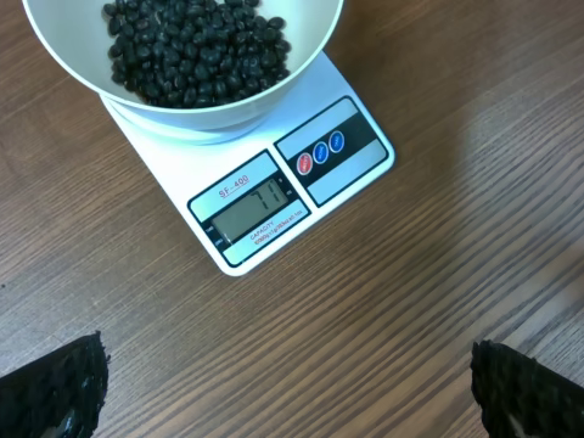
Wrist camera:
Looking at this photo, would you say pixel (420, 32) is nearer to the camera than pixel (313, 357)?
No.
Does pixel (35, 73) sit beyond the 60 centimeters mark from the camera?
No.
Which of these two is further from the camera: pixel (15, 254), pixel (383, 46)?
Pixel (383, 46).
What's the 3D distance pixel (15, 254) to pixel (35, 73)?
About 13.5 centimeters.
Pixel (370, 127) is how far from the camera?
About 28.7 centimeters.
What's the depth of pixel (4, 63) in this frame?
About 29.6 centimeters.
